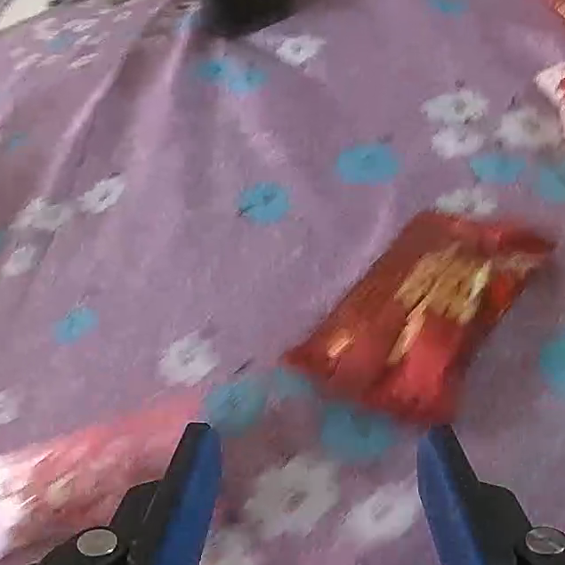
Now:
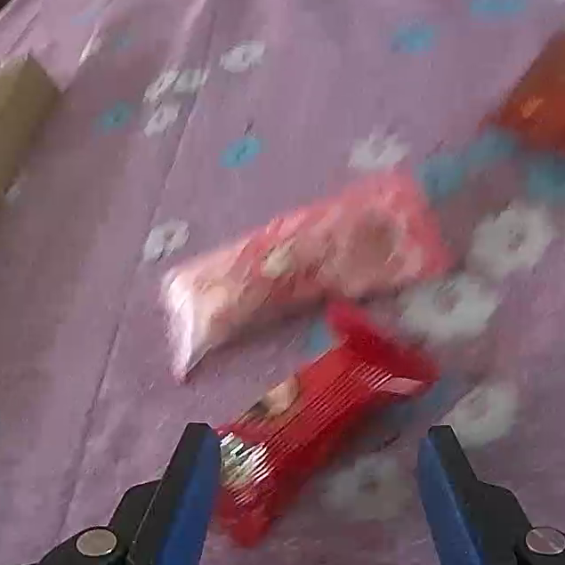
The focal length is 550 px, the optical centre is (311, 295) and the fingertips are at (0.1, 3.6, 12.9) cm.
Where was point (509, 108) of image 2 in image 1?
[314, 343]
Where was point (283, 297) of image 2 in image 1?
[64, 523]
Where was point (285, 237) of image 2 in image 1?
[70, 464]
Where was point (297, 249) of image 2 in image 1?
[75, 484]
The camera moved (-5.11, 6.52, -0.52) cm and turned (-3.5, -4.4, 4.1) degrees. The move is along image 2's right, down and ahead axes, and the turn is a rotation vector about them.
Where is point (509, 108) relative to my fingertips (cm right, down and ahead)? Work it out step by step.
Match in image 1: (314, 343)
Lens distortion: too large to triangulate
Estimated depth ≈ 16.9 cm
Right of the camera ≈ 6.6 cm
Down from the camera ≈ -6.3 cm
Offset = (right, down, depth) − fingertips = (6.6, -6.3, 16.9) − (0.1, 3.6, 12.9) = (6.5, -9.9, 4.0) cm
Between the fingers? no
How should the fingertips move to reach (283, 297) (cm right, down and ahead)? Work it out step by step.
Match in image 1: (64, 523)
Lens distortion: too large to triangulate
Estimated depth ≈ 16.5 cm
Right of the camera = (x − centre x) × depth / focal length = (283 − 311) × 16.5 / 550 = -0.8 cm
Down from the camera = (y − centre y) × depth / focal length = (297 − 295) × 16.5 / 550 = 0.1 cm
Offset = (right, down, depth) − fingertips = (-0.8, 0.1, 16.5) − (0.1, 3.6, 12.9) = (-0.9, -3.5, 3.6) cm
Between the fingers? no
